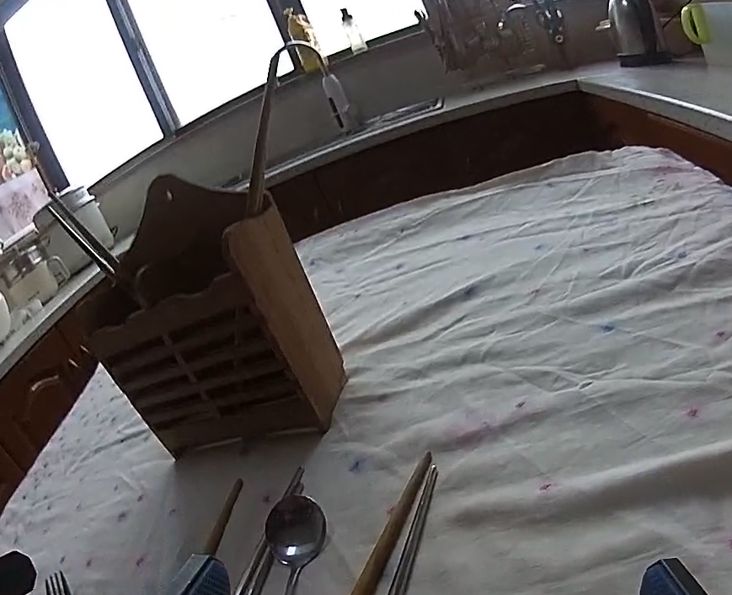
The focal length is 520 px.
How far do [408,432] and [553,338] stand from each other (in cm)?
11.0

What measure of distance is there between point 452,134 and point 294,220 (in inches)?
18.85

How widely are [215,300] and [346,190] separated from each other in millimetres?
1122

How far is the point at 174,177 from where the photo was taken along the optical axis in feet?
1.103

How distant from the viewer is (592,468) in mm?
212

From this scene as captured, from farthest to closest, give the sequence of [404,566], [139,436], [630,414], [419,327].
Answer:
[139,436]
[419,327]
[630,414]
[404,566]

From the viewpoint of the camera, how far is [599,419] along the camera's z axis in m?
0.236

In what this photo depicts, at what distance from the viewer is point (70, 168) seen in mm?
2152

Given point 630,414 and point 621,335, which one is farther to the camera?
point 621,335

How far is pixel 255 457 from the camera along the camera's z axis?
329mm

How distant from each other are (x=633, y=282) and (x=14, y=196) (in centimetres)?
239.3

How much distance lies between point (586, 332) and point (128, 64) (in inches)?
89.36

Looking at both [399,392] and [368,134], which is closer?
[399,392]

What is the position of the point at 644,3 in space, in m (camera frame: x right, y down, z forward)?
(0.654, -0.801, 1.040)

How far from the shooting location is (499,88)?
134.0 centimetres

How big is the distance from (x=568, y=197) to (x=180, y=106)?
194.9cm

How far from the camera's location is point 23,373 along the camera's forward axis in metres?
1.078

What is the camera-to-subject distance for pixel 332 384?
1.125 ft

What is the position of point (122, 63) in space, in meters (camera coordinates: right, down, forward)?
(-1.061, -1.063, 1.926)

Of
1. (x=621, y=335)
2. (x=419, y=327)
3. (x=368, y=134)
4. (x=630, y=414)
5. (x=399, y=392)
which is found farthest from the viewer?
(x=368, y=134)

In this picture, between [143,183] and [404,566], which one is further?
[143,183]

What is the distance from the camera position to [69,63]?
1928 mm

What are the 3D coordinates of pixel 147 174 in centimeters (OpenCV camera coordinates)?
(-92.1, -55.3, 203.7)
